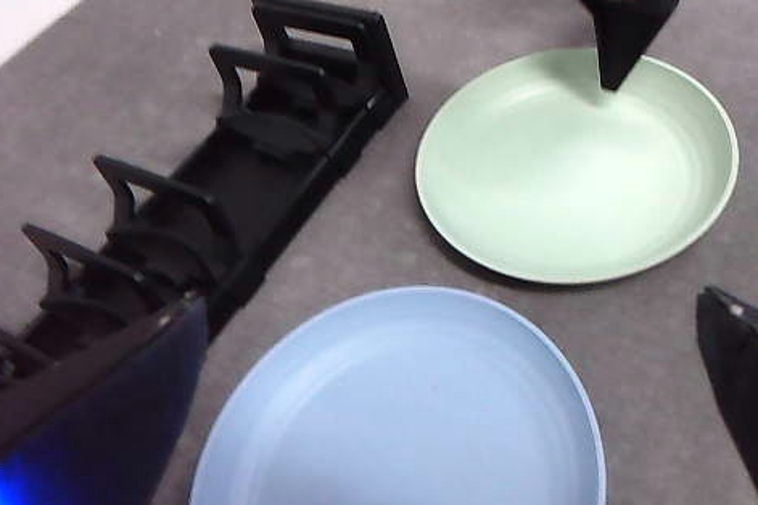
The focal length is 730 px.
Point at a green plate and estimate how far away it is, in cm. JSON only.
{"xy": [557, 179], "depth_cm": 47.6}
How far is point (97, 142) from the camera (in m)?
0.606
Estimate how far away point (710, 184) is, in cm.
44.8
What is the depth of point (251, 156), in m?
0.547
